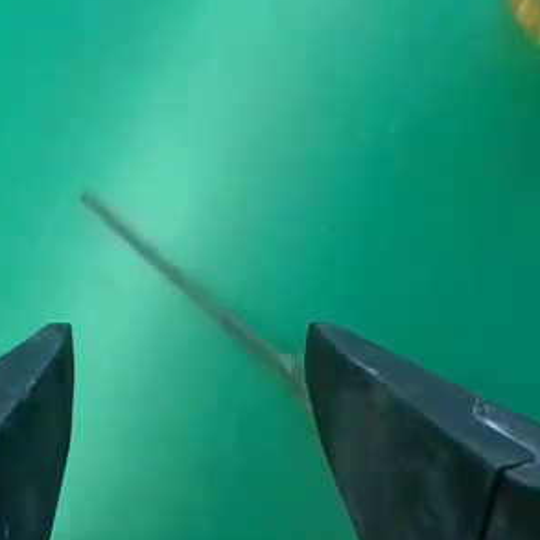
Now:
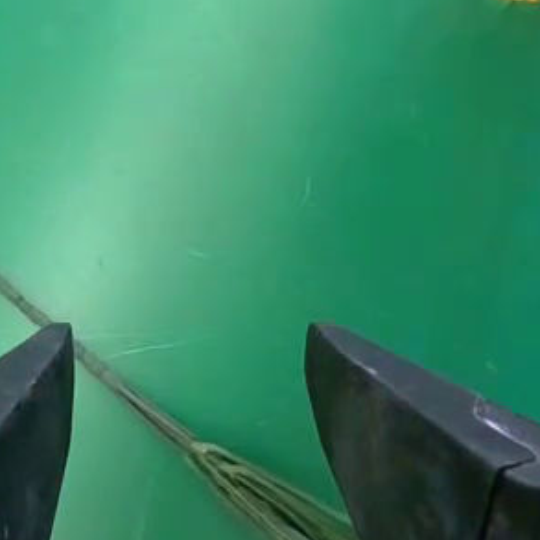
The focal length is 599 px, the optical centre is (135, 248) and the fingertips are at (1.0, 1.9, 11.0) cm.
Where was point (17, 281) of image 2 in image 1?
[124, 215]
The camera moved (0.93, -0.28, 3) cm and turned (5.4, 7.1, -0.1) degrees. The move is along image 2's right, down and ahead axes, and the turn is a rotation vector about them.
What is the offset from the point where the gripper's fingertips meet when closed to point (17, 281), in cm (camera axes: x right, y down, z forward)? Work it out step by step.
In image 1: (124, 215)
Lens distortion: small
Corrected for the turn = (124, 215) rotated by (-5.4, -7.1, 0.1) degrees = (49, 271)
Shift in x = 49 - 17 = 32 px
Pixels from centre = 49 - 135 = -86 px
Depth = (focal length × move right - pixels from centre × move ahead) / shift = (599 × 0.93 - (-86) × 3) / 32 = (557.07 - (-258)) / 32 = 815.07 / 32 = 25.5 cm
Right of the camera = (x - centre x) × depth / focal length = (17 - 135) × 25.5 / 599 = -5.0 cm
Down from the camera = (y - centre y) × depth / focal length = (281 - 248) × 25.5 / 599 = 1.4 cm
Offset = (right, down, depth) - fingertips = (-5.0, 1.4, 25.5) - (1.0, 1.9, 11.0) = (-6.0, -0.5, 14.5) cm
Between the fingers? no
